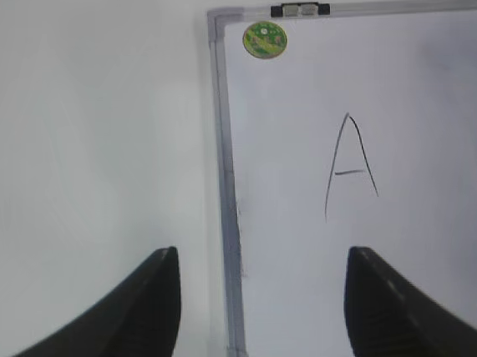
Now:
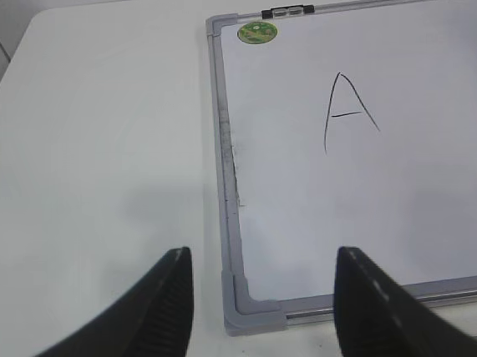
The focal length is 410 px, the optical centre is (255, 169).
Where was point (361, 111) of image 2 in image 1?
[364, 169]
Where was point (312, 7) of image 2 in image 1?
[327, 6]
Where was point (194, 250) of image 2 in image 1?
[202, 320]
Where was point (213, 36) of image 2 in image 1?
[216, 42]
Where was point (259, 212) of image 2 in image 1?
[261, 285]
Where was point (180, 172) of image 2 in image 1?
[186, 228]
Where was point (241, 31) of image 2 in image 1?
[247, 35]
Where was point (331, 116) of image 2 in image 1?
[334, 173]
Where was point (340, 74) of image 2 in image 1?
[348, 117]
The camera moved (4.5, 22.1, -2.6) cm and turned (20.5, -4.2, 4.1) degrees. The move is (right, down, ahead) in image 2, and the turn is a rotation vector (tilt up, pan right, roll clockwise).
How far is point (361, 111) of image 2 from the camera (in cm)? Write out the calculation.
Same point in image 1: (364, 169)
Lens distortion: small
Corrected for the turn = (364, 169) rotated by (-20.5, 4.2, -4.1) degrees = (411, 314)
Disparity in y = 314 - 111 = 203 px
Pixels from centre = 314 - 169 = 145 px
Depth = (focal length * move down - pixels from centre * move ahead) / disparity = (410 * 22.1 - 145 * (-2.6)) / 203 = (9061 - (-377)) / 203 = 9438 / 203 = 46.5 cm
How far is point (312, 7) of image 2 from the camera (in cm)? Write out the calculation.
Same point in image 1: (327, 6)
Lens distortion: small
Corrected for the turn = (327, 6) rotated by (-20.5, 4.2, -4.1) degrees = (346, 154)
Disparity in y = 154 - 7 = 147 px
Pixels from centre = 154 - 169 = -15 px
Depth = (focal length * move down - pixels from centre * move ahead) / disparity = (410 * 22.1 - (-15) * (-2.6)) / 147 = (9061 - 39) / 147 = 9022 / 147 = 61.4 cm
